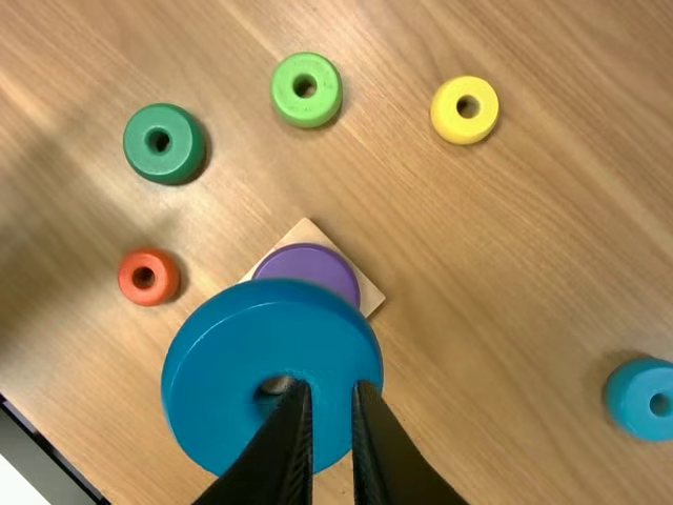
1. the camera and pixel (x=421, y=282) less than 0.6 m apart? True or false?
True.
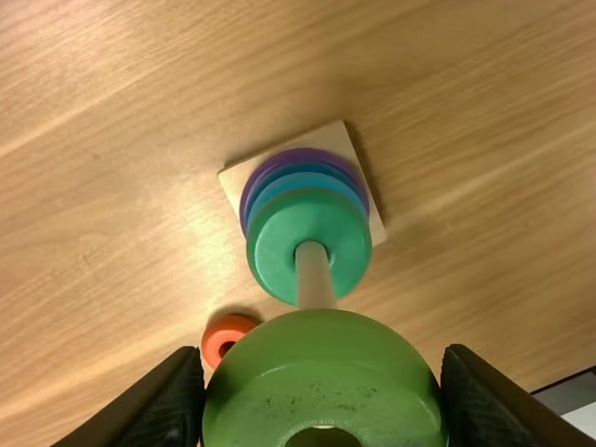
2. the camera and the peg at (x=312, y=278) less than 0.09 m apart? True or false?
False.
